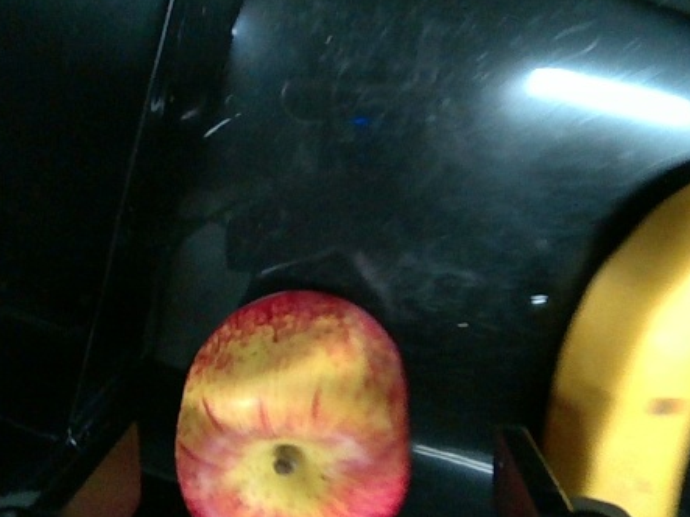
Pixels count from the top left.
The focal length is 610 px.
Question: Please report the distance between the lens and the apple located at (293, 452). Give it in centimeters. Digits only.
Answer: 15.7

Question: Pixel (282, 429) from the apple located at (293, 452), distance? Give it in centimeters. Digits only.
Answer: 0.7

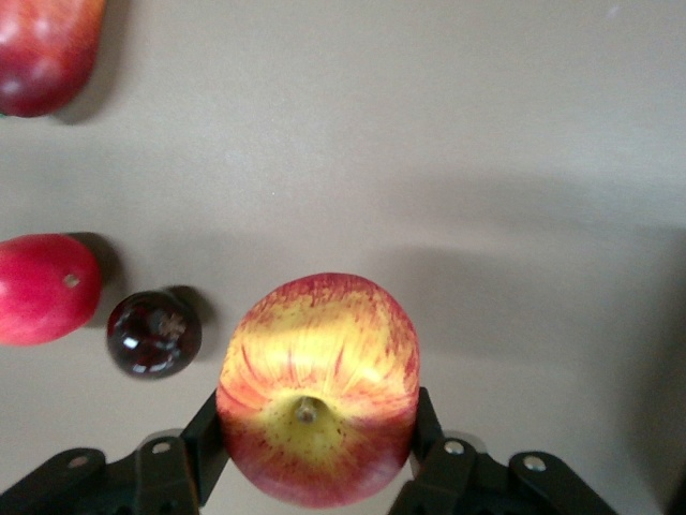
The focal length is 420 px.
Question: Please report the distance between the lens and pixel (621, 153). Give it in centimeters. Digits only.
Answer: 25.7

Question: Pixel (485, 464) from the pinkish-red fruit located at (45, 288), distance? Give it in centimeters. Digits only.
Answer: 27.0

